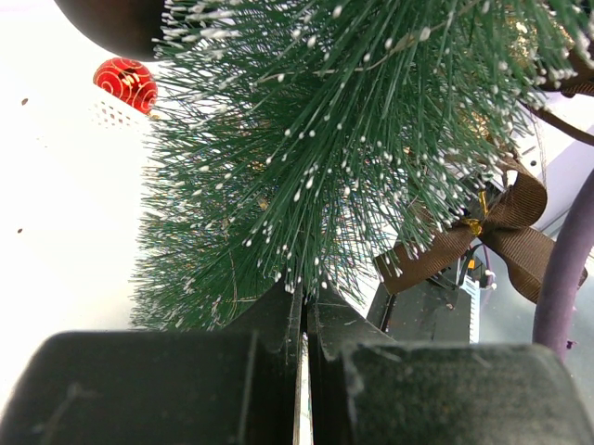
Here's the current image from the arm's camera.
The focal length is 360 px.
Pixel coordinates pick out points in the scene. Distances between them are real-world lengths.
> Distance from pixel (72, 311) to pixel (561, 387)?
Approx. 36.1 cm.
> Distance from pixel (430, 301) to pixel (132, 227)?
Approx. 39.5 cm.
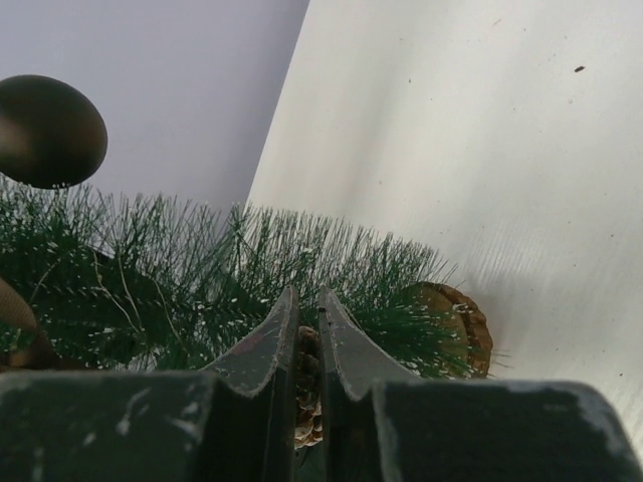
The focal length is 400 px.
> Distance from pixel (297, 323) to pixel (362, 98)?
Approx. 42.6 cm.
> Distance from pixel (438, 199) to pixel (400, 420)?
Approx. 35.1 cm.
